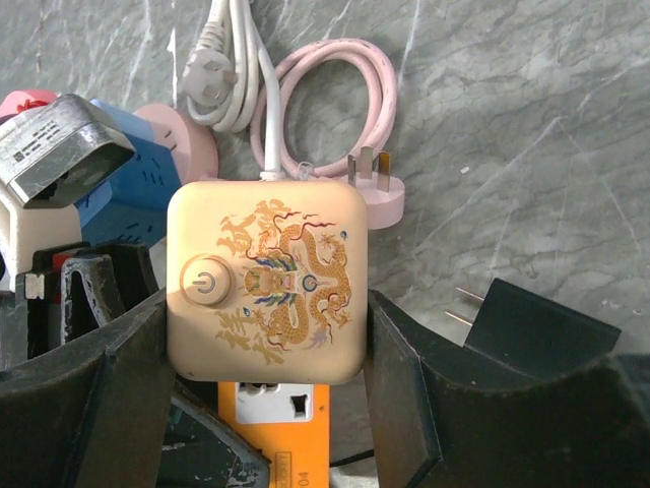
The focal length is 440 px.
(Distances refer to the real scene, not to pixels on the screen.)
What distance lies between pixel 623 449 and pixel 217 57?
299 millimetres

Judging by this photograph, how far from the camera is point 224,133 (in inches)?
12.55

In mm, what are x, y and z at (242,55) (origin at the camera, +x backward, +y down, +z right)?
(-288, -125, -55)

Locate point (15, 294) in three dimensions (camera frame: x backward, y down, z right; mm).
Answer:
(-151, 18, -112)

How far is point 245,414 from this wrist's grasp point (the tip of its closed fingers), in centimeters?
7.2

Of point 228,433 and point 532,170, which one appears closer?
point 228,433

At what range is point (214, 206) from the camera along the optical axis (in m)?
0.118

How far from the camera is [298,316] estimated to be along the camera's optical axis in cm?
11.8

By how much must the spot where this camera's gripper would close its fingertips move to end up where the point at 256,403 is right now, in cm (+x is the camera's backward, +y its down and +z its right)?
(-4.2, 5.1, -1.3)

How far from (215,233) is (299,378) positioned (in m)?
0.045

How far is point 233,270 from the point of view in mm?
118

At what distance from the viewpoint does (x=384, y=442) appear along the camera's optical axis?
4.39 inches

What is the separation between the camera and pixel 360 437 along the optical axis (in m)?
0.244

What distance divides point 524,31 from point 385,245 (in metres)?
0.127

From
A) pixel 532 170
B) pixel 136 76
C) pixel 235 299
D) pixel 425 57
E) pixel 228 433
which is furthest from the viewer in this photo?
pixel 136 76

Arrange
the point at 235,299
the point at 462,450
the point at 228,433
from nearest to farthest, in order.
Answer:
the point at 462,450, the point at 235,299, the point at 228,433

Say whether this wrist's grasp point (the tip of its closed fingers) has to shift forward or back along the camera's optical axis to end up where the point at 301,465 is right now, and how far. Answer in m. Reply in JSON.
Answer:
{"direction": "forward", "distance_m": 0.043}

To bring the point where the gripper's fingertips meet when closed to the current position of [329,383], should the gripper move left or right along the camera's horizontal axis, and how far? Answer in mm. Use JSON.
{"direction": "right", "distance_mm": 18}

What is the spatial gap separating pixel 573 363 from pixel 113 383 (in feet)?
0.548

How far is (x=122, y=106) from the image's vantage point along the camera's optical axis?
0.386 meters

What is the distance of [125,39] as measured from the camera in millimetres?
394

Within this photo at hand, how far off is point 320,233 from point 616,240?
0.487 feet

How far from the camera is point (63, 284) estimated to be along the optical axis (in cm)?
15.0

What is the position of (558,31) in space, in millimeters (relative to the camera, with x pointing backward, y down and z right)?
(-217, -102, 111)

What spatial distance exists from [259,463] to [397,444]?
4.20 inches

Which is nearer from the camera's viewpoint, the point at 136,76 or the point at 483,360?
the point at 483,360

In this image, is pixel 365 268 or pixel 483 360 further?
pixel 365 268
